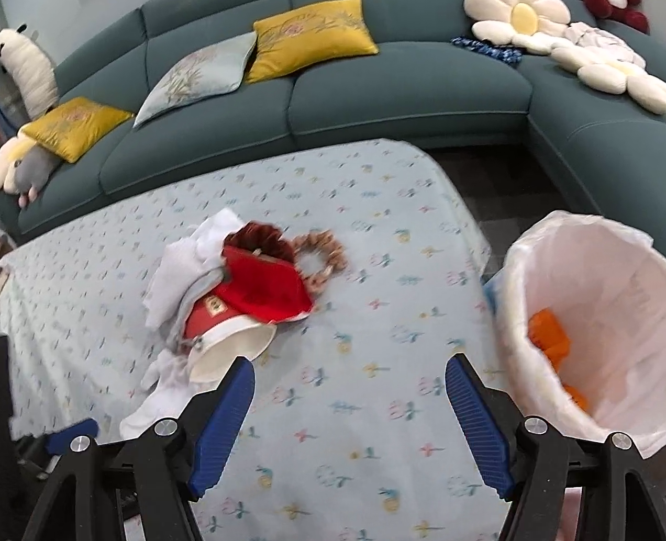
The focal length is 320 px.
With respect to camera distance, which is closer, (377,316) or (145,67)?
(377,316)

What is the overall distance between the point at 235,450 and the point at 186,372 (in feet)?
0.29

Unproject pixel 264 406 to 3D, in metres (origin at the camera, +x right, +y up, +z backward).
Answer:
(-0.058, -0.113, -0.251)

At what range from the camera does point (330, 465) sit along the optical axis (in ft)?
0.70

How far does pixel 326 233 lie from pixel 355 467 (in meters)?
0.23

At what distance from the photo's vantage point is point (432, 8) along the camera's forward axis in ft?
3.05

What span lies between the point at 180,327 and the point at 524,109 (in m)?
0.95

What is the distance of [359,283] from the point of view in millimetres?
311

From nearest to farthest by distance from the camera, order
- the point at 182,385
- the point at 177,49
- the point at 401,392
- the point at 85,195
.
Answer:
the point at 401,392 → the point at 182,385 → the point at 85,195 → the point at 177,49

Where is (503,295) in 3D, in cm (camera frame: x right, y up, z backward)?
(14.1, -2.0, -24.3)

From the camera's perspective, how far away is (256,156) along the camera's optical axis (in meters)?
0.86

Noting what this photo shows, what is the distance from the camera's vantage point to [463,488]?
181 mm

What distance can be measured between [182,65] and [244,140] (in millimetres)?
476

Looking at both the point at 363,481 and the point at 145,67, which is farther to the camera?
the point at 145,67

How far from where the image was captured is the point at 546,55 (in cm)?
79.9

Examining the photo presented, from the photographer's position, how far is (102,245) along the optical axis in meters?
0.46

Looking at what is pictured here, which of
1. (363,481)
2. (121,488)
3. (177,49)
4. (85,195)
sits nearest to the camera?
(121,488)

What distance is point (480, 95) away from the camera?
71.9cm

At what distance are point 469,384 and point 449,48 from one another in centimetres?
113.0

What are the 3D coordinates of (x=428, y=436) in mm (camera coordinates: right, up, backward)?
(70, -123, -212)

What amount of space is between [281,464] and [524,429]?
206mm

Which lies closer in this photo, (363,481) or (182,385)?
(363,481)

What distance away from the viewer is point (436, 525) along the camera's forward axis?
168 mm
